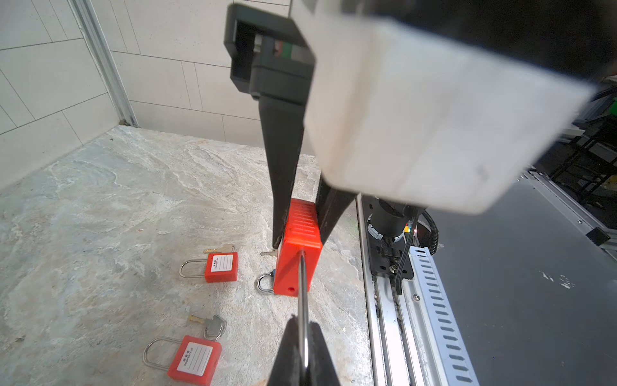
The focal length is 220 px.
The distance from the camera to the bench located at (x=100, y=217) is 0.406 m.
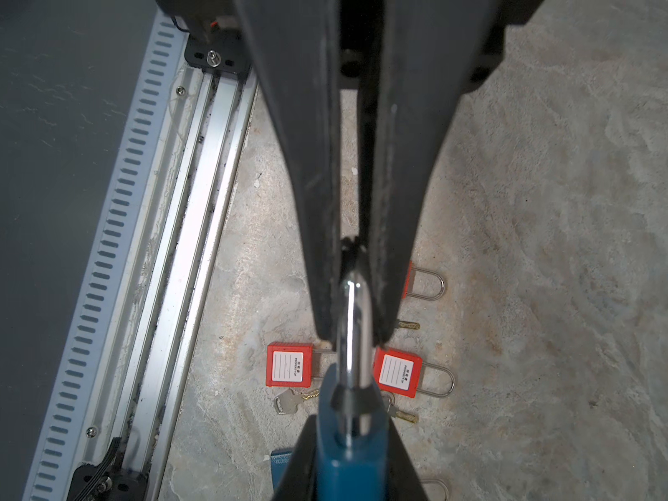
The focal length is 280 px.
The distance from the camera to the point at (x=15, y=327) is 0.305 m.
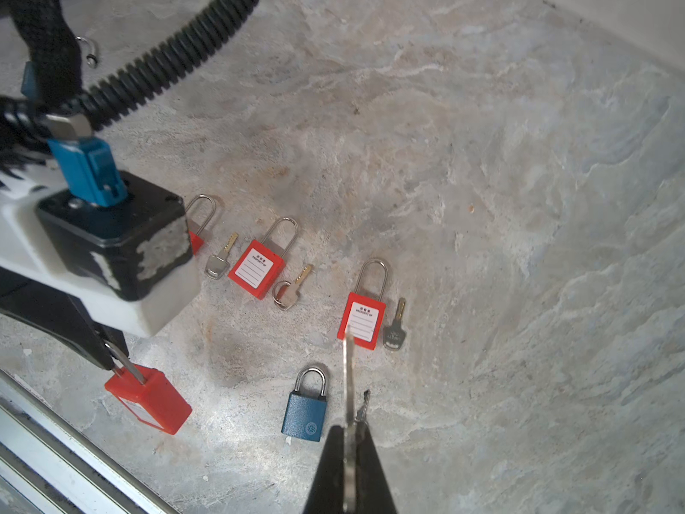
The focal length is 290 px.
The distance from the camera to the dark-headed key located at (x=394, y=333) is 0.299 m.
